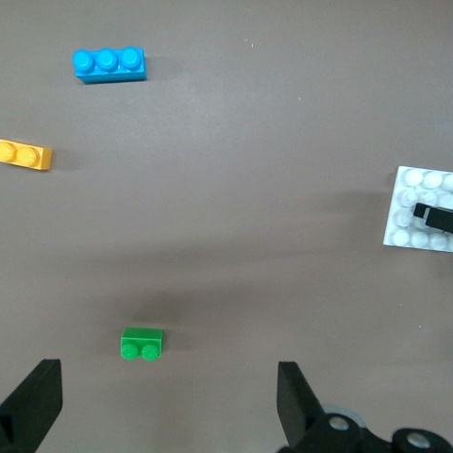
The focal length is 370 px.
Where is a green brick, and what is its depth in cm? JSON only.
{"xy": [142, 343], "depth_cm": 56.2}
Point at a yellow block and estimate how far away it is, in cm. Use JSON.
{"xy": [23, 154], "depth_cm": 50.5}
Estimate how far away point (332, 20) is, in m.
0.532
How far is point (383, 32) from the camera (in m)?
0.537
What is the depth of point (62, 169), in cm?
55.4
